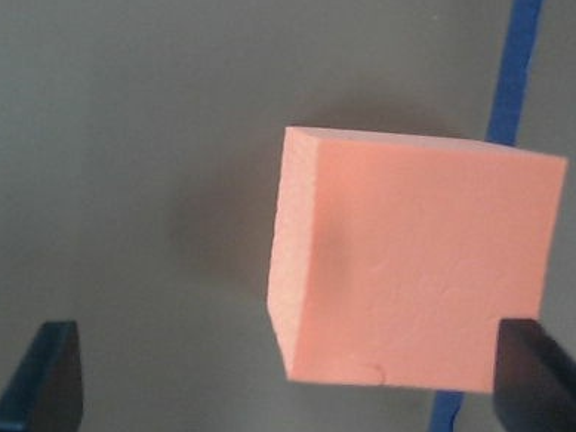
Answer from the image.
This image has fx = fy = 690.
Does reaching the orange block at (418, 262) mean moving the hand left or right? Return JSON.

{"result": "right"}

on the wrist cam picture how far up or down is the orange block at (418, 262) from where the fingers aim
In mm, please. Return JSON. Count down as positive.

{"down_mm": -14}

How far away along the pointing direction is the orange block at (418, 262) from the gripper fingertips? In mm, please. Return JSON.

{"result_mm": 13}

